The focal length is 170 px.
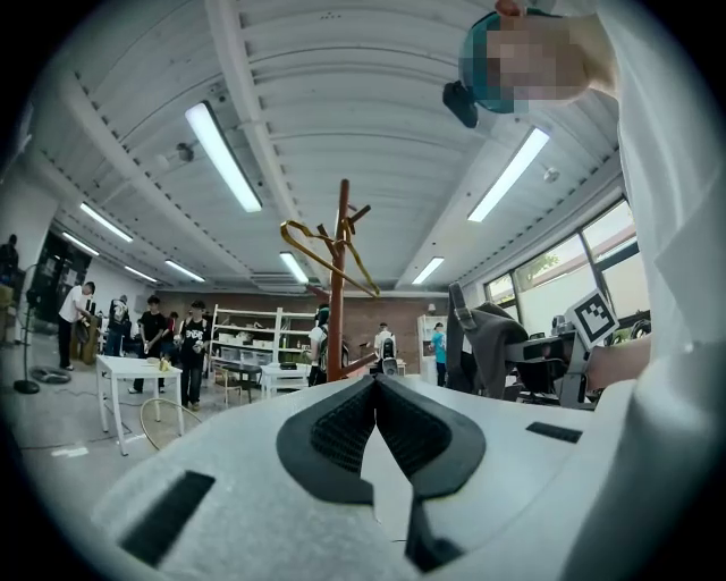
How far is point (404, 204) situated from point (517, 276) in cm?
307.6

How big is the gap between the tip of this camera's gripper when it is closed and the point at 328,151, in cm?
193.0

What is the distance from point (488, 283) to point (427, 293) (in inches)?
66.13

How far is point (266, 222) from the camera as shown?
7.623ft

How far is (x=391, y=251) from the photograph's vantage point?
10.566ft

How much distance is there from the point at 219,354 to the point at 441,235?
576.7 centimetres

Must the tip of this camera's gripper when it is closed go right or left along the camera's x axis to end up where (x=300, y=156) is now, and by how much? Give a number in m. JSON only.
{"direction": "left", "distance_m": 0.686}

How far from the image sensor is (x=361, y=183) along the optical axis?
1.766 meters

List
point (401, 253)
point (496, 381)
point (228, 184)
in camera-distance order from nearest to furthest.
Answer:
point (496, 381) → point (228, 184) → point (401, 253)

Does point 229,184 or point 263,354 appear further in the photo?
point 263,354

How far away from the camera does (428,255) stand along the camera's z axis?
133.85 inches

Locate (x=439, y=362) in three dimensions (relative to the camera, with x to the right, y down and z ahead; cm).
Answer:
(168.0, 168.3, 367.3)

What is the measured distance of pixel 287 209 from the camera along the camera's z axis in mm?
1883

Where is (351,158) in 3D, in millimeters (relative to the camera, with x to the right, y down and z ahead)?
(-167, -1330, 1461)

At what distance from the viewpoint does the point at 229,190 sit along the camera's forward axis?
1.637 metres

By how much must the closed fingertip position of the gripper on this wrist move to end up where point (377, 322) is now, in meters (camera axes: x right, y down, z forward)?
(0.242, 0.797, 4.371)

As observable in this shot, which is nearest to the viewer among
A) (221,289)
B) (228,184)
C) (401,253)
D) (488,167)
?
(228,184)

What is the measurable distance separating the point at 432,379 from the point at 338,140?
4563 mm

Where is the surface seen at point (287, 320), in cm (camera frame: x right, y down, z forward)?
(-205.3, 76.3, 411.7)

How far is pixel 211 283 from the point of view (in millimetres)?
4135

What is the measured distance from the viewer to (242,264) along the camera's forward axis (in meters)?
3.597

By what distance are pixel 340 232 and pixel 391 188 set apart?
175.7 centimetres

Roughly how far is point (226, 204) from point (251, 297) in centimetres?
321.4

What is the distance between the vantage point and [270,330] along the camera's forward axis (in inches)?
143.34

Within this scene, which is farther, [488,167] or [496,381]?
[488,167]

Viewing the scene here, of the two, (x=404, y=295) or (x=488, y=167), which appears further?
(x=404, y=295)

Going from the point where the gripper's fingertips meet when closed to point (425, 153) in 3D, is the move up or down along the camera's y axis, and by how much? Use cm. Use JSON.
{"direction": "up", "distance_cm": 140.6}
